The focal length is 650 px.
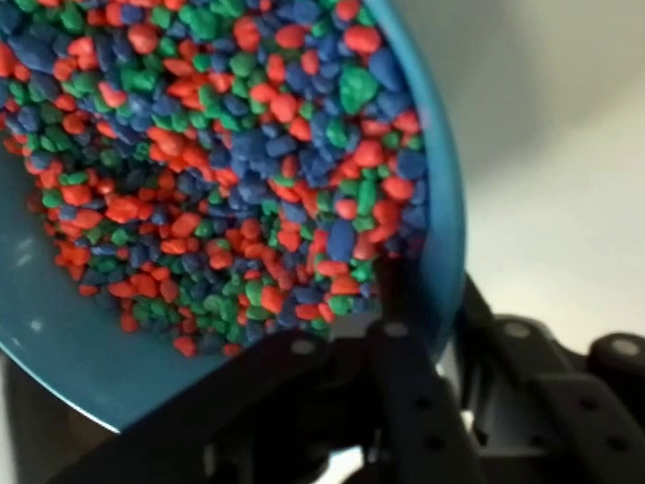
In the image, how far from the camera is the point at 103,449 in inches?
3.64

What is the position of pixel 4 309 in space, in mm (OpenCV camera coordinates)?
(-108, 23, 218)

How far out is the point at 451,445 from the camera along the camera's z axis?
0.09 metres

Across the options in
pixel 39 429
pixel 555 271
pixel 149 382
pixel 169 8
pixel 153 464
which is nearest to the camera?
pixel 153 464

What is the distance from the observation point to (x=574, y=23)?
0.17 metres

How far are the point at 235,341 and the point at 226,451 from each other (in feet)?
0.41

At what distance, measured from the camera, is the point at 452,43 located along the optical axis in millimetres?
179

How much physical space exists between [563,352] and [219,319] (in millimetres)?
123

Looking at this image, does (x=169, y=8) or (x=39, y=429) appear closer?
(x=169, y=8)

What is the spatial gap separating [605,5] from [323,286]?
4.02 inches

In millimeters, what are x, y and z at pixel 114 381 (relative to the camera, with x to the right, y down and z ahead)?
(-72, 49, 225)

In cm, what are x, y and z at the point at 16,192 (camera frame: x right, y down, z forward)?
(-10.4, -1.7, 21.8)

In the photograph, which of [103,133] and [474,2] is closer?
[474,2]

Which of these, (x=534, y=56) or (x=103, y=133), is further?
(x=103, y=133)

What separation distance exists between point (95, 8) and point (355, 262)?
3.89 inches

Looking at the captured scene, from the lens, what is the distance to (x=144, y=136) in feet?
0.64

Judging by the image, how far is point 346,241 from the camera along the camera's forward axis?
172 millimetres

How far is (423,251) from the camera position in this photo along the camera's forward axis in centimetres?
14.9

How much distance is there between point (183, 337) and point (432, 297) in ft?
0.37

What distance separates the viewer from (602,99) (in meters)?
0.17

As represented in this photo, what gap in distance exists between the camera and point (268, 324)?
0.21 metres

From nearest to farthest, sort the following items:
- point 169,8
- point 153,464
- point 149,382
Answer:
point 153,464
point 169,8
point 149,382

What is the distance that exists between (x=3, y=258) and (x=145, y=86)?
0.283ft
